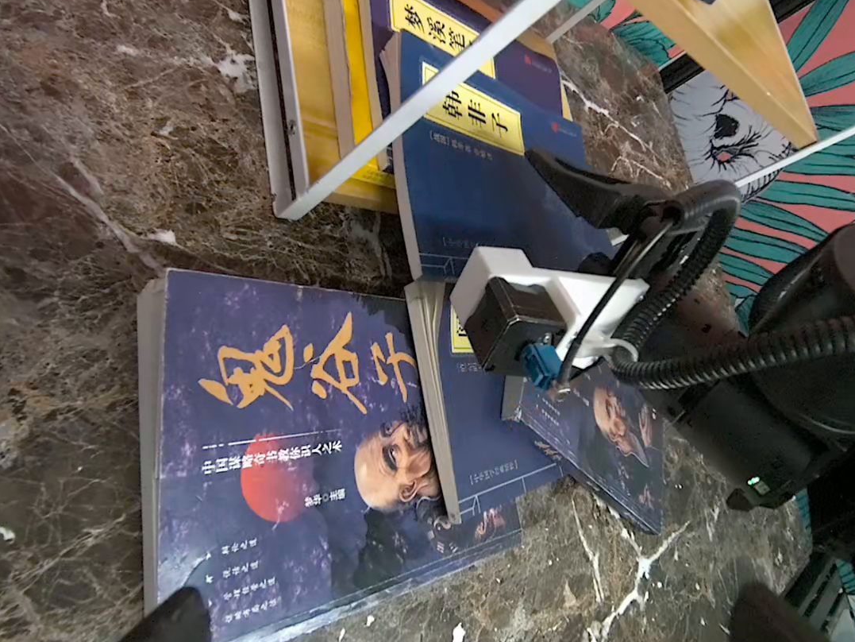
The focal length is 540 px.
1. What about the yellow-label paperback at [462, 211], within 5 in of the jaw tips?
no
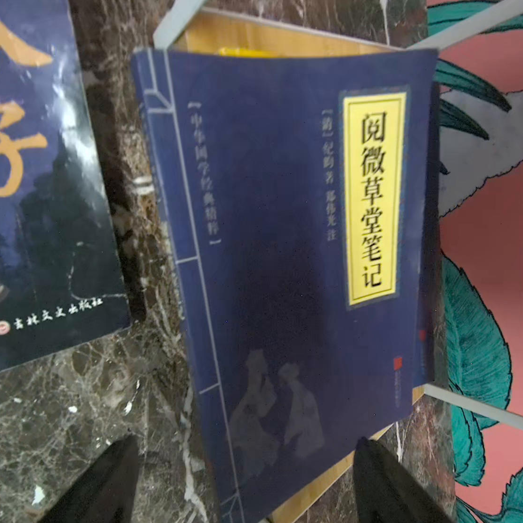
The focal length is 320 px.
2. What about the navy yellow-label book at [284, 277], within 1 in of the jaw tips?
no
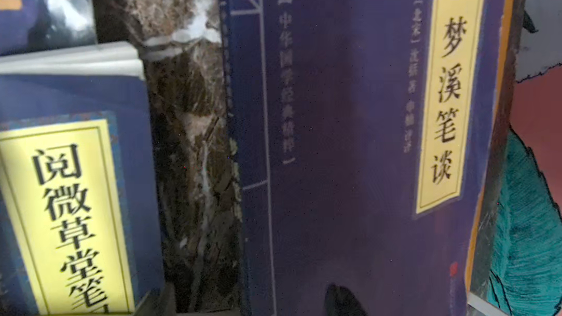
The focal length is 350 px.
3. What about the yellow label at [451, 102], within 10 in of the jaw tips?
yes
